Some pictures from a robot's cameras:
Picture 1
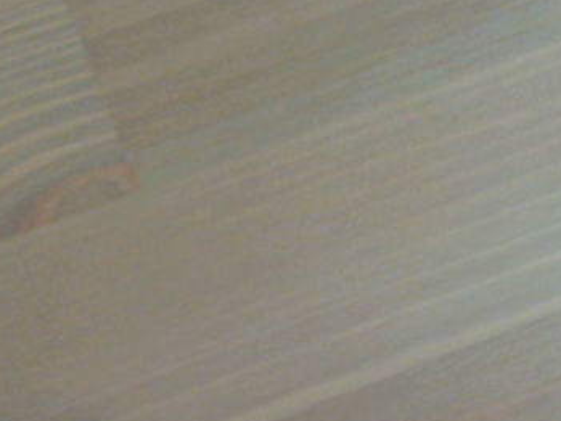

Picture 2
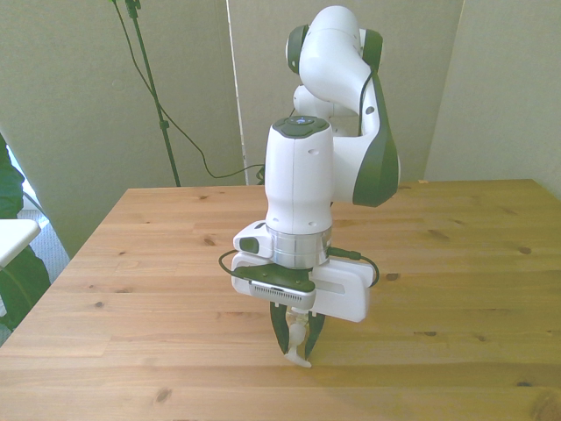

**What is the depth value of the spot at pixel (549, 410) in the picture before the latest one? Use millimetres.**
Approx. 160mm

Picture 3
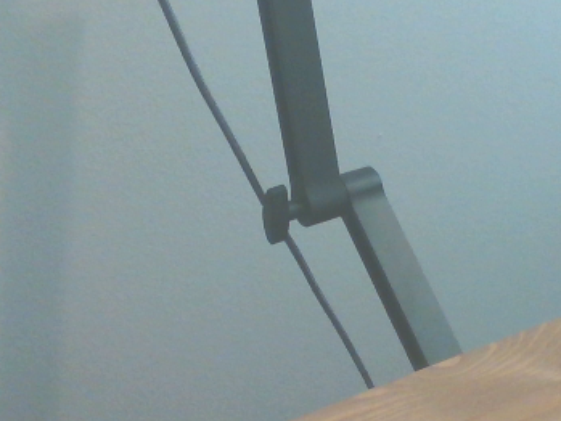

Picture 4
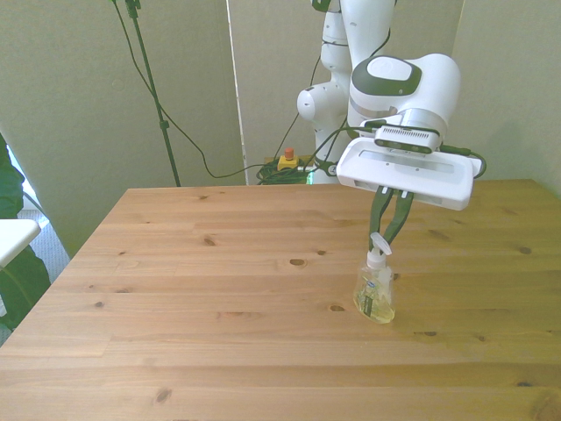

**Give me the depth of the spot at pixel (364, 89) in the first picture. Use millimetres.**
Approx. 181mm

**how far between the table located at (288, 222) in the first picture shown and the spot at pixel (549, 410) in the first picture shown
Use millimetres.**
Approx. 55mm

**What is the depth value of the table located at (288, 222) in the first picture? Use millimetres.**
Approx. 174mm

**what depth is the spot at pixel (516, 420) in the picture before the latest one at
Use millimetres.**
Approx. 460mm

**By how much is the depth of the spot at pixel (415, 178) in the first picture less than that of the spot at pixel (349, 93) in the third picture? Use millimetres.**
603mm

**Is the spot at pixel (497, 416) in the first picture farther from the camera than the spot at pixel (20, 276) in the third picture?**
No

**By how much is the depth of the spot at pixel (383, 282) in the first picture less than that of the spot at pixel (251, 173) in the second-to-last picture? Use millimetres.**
449mm

